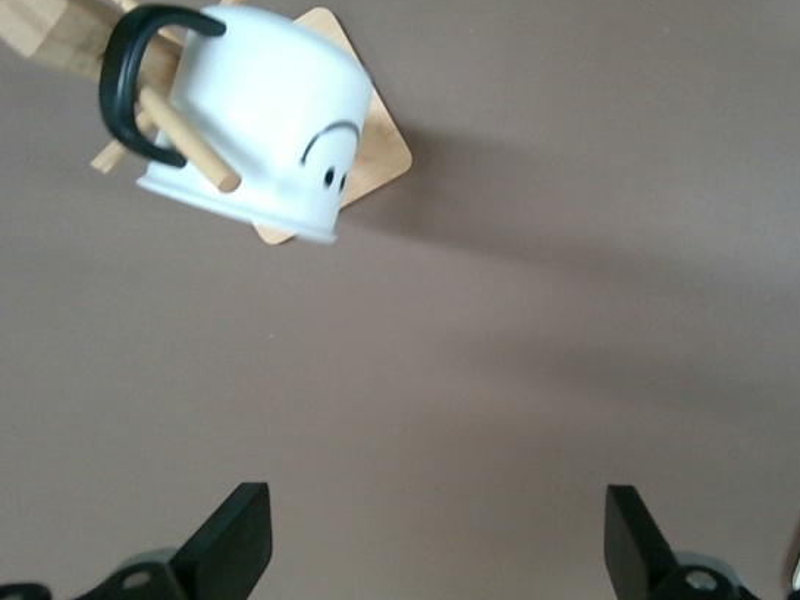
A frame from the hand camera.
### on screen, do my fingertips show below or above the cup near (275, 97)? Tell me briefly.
In the frame, the fingertips are below the cup near (275, 97).

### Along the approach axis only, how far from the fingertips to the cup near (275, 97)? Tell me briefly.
Around 0.086 metres to go.

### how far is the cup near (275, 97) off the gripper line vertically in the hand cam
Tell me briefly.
0.141 metres up in the tool frame.

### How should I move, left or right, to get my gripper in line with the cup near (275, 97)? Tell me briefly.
It's left for the cup near (275, 97).

